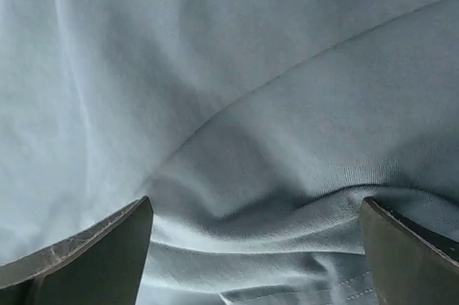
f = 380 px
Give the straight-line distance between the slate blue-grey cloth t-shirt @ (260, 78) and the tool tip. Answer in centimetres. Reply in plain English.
Measured from the fingertips, the slate blue-grey cloth t-shirt is 5.2 cm away.
